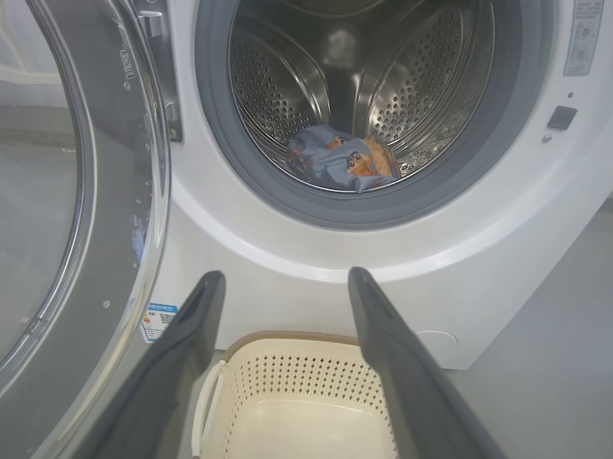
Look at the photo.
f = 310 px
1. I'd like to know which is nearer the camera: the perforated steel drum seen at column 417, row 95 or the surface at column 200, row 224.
The surface at column 200, row 224, I think.
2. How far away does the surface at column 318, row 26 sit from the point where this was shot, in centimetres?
54.1 centimetres from the camera.
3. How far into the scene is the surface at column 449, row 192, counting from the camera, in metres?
Around 0.362 metres.
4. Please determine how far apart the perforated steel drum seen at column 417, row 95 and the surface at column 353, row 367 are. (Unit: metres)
roughly 0.493 metres
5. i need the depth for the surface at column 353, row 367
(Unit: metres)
0.479 metres from the camera.
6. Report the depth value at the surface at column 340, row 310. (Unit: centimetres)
Its depth is about 46.0 centimetres.
